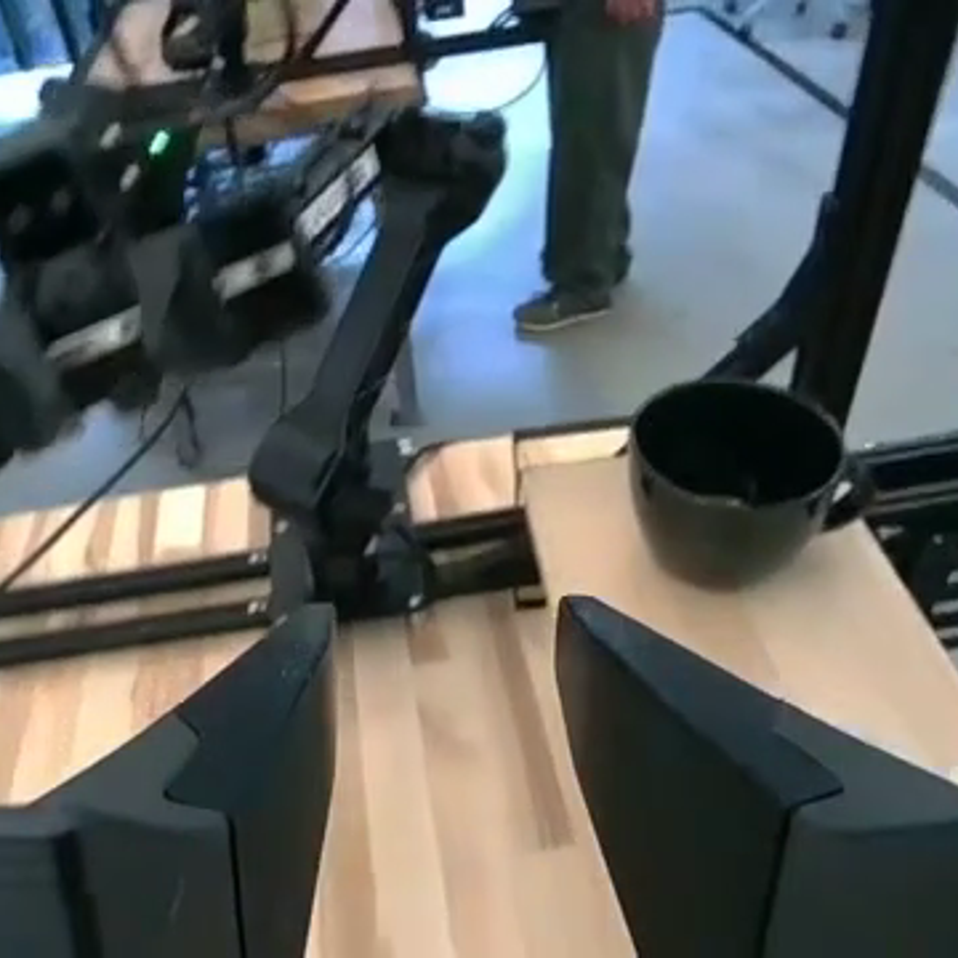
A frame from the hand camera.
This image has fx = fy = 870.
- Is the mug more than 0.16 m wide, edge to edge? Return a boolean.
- false
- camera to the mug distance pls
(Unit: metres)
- around 0.510 m
